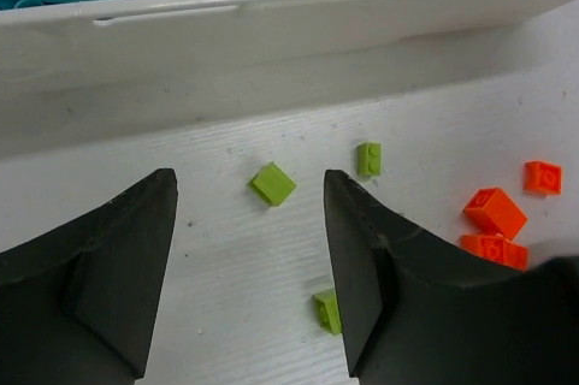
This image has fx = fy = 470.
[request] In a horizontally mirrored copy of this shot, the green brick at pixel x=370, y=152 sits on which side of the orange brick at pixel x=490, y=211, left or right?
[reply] right
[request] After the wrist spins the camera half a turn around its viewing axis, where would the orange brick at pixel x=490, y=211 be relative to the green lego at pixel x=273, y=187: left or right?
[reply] left
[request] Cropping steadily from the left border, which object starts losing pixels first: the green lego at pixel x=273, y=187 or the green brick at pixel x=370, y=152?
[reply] the green lego
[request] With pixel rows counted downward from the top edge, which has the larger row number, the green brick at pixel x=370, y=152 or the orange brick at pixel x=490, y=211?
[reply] the orange brick
